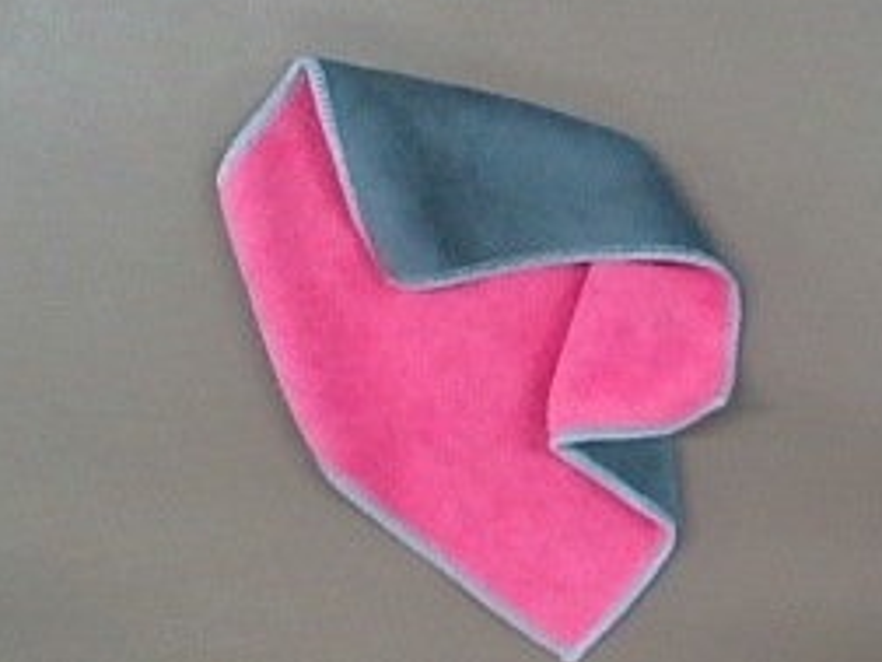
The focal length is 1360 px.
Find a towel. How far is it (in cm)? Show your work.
Pixel: (495, 302)
Edges: (246, 130), (672, 460)
Span in pixels = sqrt((672 - 246)**2 + (460 - 130)**2) = 539 px
Actual span ~ 21.8 cm
Depth = focal length * actual span / span in pixels = 1360 * 21.8 / 539 = 55.0 cm
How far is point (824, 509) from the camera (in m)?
0.571
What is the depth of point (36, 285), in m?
0.558
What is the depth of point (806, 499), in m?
0.570
